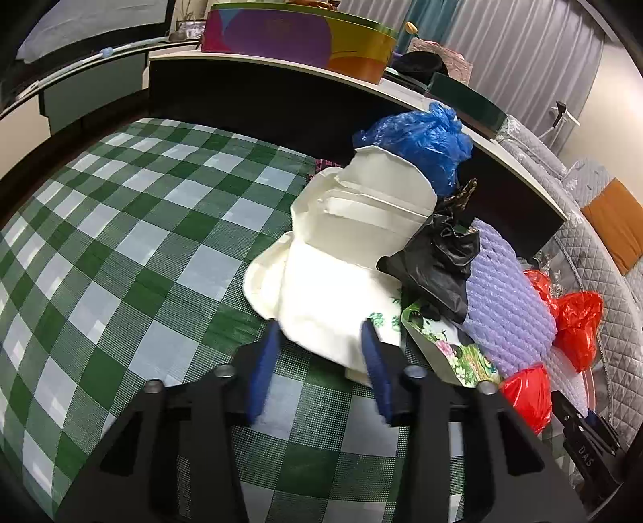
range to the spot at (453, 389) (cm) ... 6.8
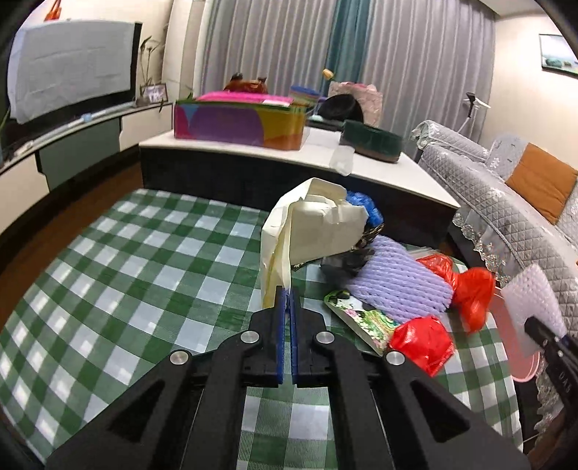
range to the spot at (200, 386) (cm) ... 6.1
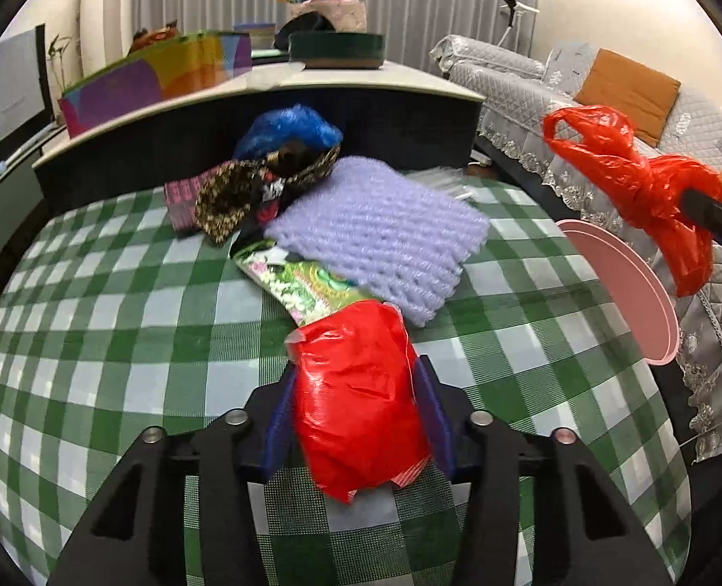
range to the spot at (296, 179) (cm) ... 20.0
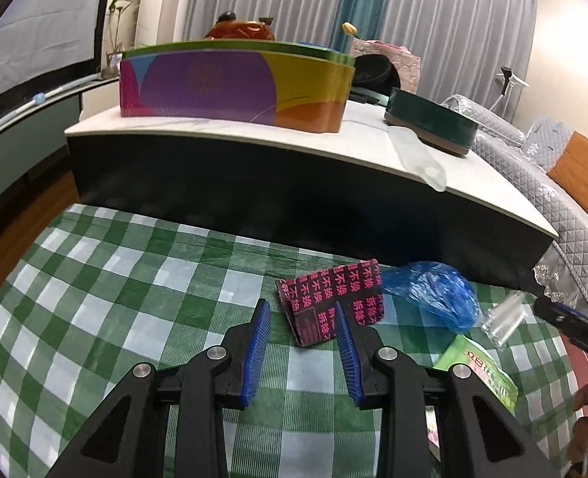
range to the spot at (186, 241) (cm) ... 21.7
